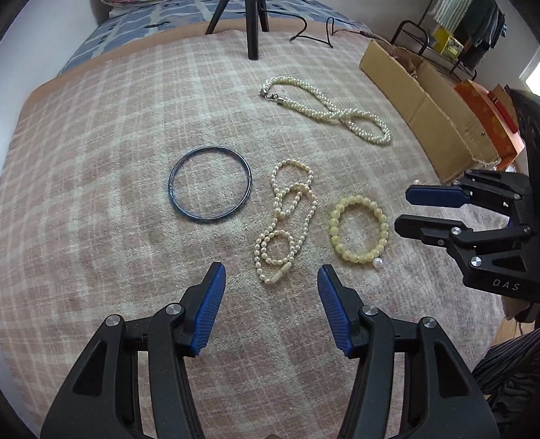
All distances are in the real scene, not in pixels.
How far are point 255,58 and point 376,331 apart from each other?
13.13 inches

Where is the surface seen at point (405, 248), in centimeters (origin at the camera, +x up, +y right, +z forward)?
(-2.8, 12.7, 17.1)

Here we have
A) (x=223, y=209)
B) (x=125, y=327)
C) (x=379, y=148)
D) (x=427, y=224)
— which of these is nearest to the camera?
(x=125, y=327)

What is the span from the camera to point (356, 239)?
167mm

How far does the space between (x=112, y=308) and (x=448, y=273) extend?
0.320 m

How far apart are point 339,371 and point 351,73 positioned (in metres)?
0.386

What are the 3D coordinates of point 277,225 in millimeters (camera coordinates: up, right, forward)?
(-5, 6, 162)

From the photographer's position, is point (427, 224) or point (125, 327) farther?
point (427, 224)

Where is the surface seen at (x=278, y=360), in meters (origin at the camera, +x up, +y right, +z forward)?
(-0.100, 0.006, 0.129)

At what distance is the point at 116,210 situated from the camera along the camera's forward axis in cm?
14.6

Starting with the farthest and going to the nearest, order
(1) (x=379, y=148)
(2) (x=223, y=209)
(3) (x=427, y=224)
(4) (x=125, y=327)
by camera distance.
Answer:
(1) (x=379, y=148), (2) (x=223, y=209), (3) (x=427, y=224), (4) (x=125, y=327)

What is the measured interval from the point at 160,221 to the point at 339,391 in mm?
196

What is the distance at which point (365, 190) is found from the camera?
184 millimetres

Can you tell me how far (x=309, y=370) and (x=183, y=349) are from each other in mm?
110

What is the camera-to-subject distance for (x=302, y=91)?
8.90 inches

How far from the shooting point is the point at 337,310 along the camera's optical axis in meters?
0.084

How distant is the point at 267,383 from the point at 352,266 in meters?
0.112

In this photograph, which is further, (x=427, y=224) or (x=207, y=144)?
(x=207, y=144)

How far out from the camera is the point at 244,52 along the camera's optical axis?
0.250m

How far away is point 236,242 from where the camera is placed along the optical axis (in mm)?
153

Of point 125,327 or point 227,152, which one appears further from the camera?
point 227,152

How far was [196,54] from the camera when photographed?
0.237m

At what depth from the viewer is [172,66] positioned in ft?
0.724
